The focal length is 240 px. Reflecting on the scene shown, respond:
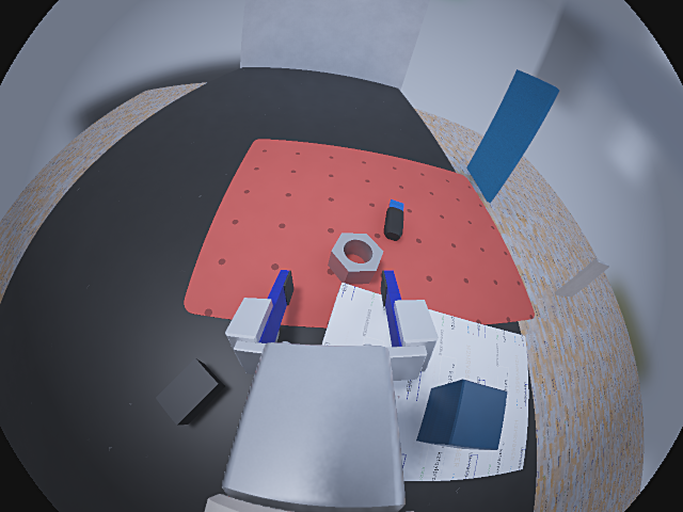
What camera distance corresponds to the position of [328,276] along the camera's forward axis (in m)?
0.20

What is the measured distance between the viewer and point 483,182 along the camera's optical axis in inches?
84.80

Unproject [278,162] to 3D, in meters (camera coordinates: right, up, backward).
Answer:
(-0.082, 0.121, -0.283)

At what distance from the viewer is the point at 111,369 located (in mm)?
105

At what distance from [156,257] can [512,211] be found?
2.93m

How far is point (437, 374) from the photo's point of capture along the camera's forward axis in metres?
0.14

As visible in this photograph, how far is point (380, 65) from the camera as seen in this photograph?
717mm

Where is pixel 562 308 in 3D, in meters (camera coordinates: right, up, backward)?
(1.990, -0.475, -1.436)

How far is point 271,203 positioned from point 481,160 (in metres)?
2.74

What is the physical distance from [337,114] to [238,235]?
1.197ft

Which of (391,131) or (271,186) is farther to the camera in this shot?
(391,131)

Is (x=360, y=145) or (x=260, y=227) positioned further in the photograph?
(x=360, y=145)

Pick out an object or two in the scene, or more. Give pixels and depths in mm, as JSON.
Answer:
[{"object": "nut", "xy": [360, 250], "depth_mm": 208}, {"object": "plug", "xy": [394, 221], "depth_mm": 233}, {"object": "block", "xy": [463, 416], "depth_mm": 92}]

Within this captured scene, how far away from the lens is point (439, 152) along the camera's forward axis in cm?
41.5

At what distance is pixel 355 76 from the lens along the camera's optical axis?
76.2 centimetres

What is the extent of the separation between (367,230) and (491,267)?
157mm

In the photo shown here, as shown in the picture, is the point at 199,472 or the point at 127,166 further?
the point at 127,166

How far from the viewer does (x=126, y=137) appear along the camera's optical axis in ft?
0.95
